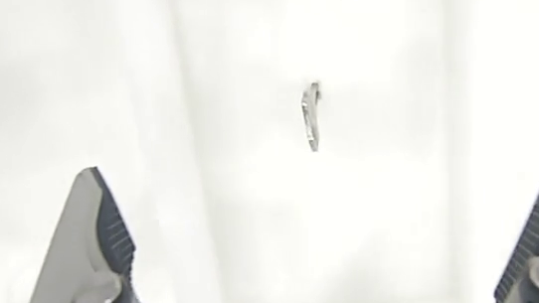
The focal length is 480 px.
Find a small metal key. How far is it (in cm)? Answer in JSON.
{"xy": [311, 116], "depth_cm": 22.1}
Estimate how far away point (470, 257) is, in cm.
24.1
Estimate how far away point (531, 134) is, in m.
0.245
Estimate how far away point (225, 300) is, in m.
0.243
